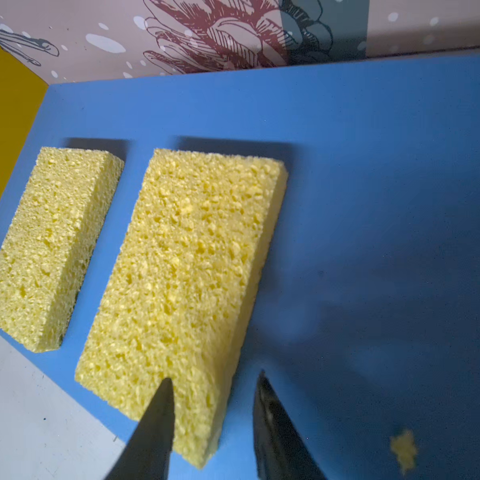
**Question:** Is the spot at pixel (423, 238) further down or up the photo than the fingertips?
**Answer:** up

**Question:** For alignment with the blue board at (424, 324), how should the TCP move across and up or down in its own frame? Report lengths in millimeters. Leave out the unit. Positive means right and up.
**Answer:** [74, 20]

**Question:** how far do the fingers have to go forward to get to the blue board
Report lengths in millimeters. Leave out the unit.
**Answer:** 10

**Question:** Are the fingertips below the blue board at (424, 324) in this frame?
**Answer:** yes

